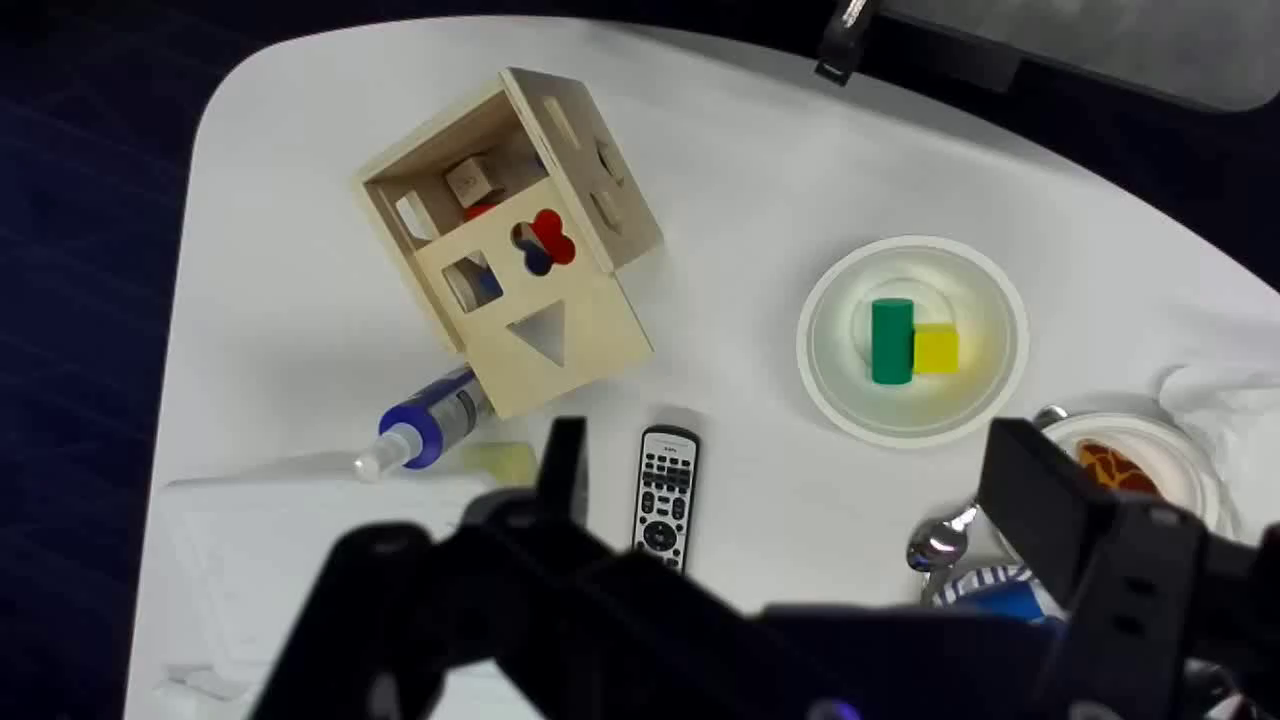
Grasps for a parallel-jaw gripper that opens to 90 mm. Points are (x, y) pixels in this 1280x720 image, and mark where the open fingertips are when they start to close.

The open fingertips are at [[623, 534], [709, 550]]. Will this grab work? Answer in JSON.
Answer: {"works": false, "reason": "off_balance"}

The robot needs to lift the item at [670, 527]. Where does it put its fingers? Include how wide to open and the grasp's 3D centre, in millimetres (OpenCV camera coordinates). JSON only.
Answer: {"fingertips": [[631, 480], [706, 494]], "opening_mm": 69, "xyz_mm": [20, 111, 655]}

